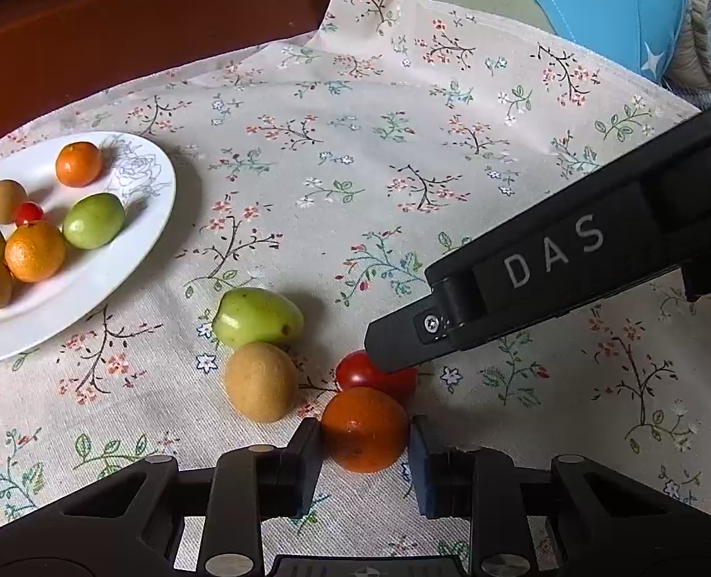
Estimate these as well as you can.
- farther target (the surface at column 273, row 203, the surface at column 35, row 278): the surface at column 273, row 203
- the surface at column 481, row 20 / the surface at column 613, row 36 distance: 108 millimetres
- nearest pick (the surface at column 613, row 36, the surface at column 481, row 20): the surface at column 613, row 36
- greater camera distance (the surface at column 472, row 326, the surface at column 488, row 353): the surface at column 488, row 353
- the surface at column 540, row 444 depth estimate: 173 millimetres
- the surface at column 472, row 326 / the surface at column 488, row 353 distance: 118 millimetres
